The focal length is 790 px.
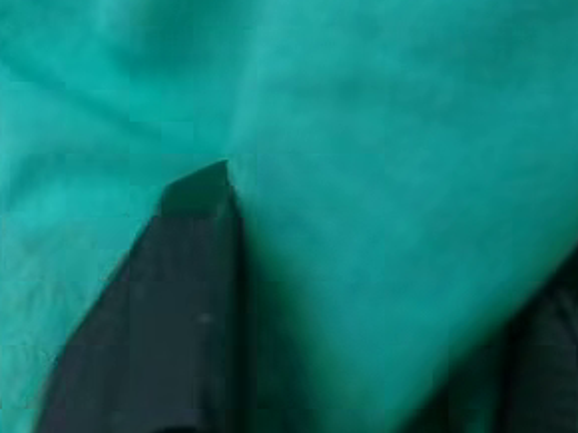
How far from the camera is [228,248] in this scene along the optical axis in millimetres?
69

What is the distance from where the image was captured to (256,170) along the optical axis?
0.251 feet

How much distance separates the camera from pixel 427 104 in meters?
0.07

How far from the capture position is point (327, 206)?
73 mm

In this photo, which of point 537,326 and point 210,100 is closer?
point 537,326

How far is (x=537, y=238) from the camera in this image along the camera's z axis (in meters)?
0.07

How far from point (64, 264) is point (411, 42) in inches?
2.07

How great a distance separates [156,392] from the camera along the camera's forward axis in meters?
0.06

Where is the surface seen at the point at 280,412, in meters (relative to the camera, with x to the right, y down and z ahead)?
(-0.001, 0.019, 0.079)

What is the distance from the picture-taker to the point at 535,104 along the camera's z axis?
0.06 meters

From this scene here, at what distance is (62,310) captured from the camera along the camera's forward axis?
0.10 m

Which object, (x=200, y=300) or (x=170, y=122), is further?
(x=170, y=122)

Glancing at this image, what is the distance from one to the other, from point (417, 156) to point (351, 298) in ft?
0.05

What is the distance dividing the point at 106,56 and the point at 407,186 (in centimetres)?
5.1

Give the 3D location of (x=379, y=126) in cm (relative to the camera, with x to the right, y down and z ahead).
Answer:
(0.8, -0.8, 6.9)

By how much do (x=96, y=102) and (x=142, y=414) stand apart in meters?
0.05

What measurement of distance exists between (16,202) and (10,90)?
0.053 feet

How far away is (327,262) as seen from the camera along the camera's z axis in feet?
0.24

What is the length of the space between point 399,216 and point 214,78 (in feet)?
0.11

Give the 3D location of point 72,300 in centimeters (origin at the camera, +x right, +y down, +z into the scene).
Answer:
(-2.6, 1.0, 9.6)
